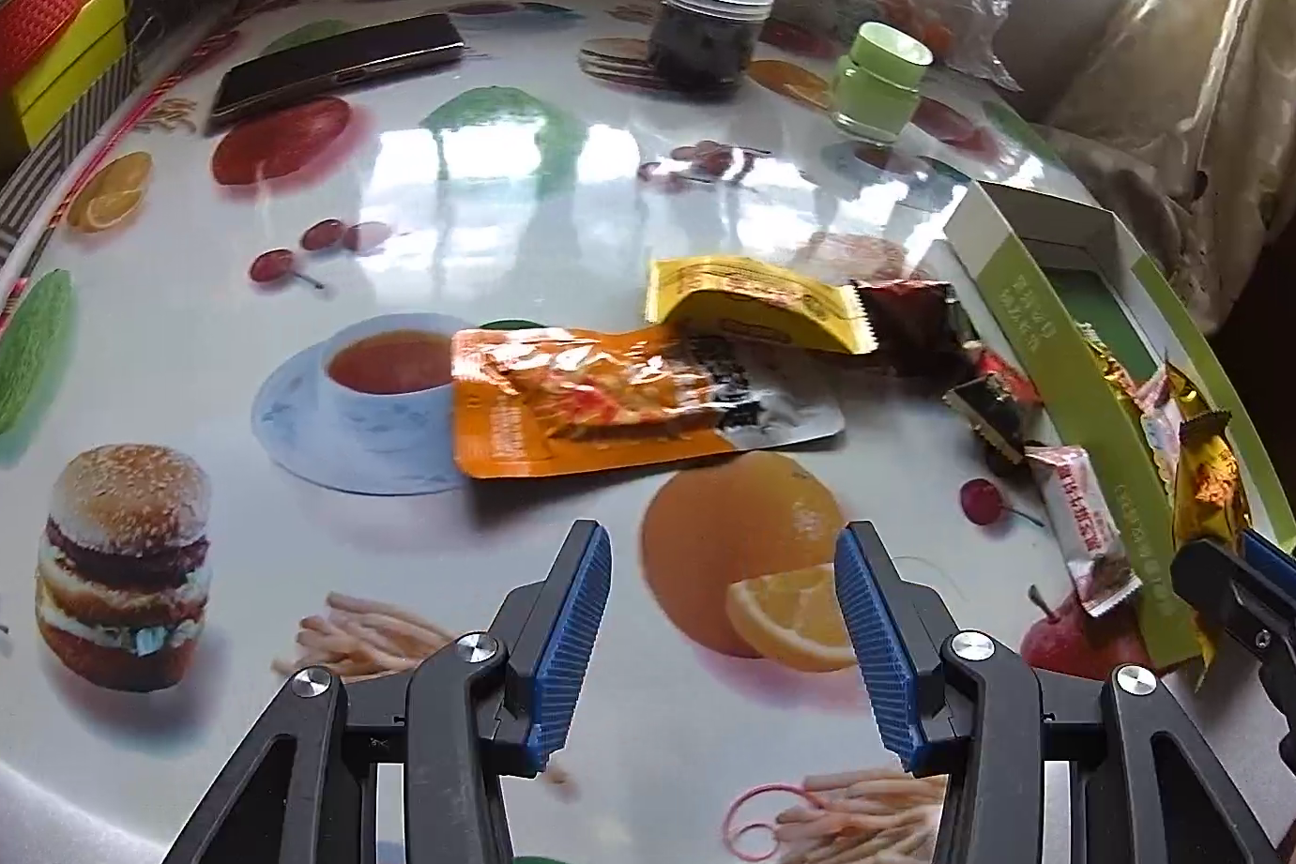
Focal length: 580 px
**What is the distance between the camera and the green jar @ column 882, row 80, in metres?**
0.298 m

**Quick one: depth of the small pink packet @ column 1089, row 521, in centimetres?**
18.0 cm

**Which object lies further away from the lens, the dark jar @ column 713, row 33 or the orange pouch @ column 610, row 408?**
the dark jar

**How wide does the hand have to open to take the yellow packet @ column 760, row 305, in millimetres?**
28 mm

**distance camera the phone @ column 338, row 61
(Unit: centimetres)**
24.4 cm

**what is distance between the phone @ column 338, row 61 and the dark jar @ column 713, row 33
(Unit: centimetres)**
22.7 cm

